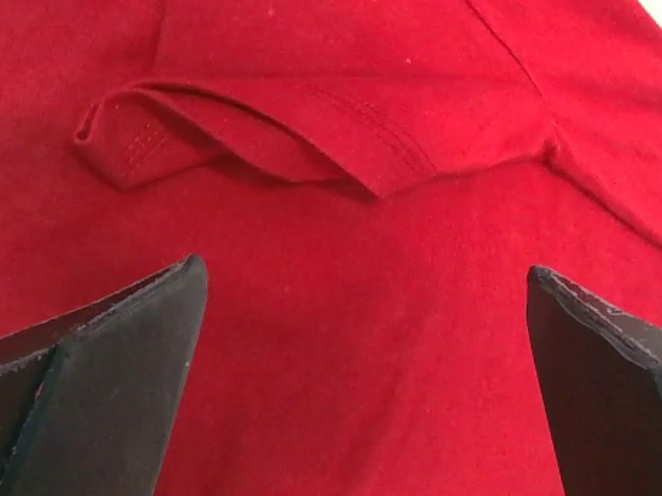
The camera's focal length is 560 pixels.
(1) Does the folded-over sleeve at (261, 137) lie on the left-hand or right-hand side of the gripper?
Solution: left
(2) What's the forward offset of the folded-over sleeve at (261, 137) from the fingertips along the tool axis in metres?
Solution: 0.054
